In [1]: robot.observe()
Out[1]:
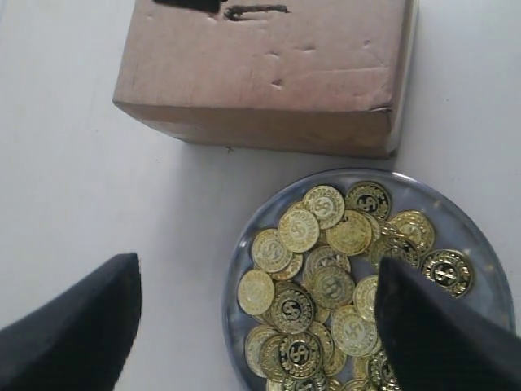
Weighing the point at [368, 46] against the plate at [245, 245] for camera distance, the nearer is the point at [368, 46].
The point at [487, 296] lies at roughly 26.6 centimeters from the camera.
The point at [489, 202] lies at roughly 28.1 centimeters from the camera.
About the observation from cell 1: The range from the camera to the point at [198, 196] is 37.2 centimeters.
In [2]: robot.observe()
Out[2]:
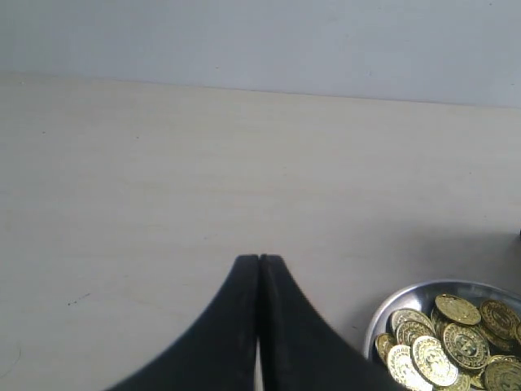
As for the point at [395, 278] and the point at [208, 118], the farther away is the point at [208, 118].
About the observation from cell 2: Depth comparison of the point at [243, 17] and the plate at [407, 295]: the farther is the point at [243, 17].
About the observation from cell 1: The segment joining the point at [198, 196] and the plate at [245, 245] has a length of 7.2 centimeters.
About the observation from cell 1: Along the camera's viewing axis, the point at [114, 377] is 10.3 centimeters out.
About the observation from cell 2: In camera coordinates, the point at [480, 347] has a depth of 29.6 centimeters.
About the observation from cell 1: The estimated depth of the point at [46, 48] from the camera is 50.1 centimeters.
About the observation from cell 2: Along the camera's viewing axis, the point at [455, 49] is 65.4 centimeters out.
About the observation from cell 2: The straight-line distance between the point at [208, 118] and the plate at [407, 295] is 36.3 centimeters.
